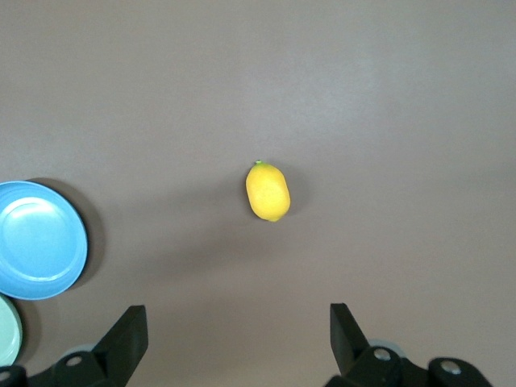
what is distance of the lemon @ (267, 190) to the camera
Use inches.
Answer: 17.3 in
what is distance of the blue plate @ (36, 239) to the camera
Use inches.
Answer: 20.1 in
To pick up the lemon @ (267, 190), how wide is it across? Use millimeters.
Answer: 59 mm
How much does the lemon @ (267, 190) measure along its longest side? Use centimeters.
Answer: 9.3 cm
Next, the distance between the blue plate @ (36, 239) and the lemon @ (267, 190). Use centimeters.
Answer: 39.5 cm
